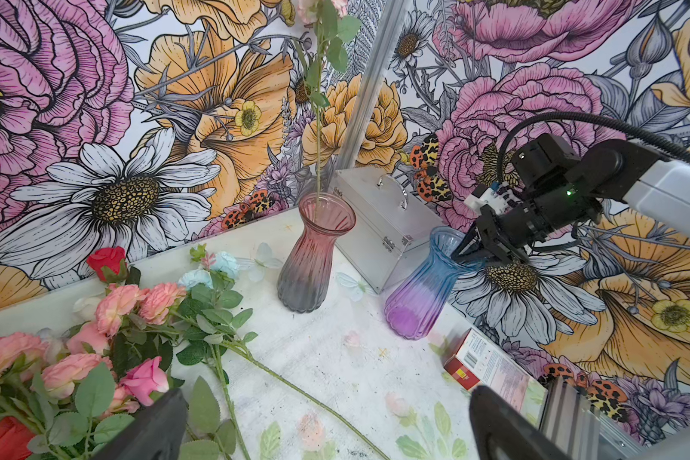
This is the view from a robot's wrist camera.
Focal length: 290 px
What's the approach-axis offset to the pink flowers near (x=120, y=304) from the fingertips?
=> 26.3 cm
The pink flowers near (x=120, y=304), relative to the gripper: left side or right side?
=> left
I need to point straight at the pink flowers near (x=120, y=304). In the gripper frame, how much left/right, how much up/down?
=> 29.5 cm left, 16.8 cm down
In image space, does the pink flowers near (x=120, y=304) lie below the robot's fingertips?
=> no
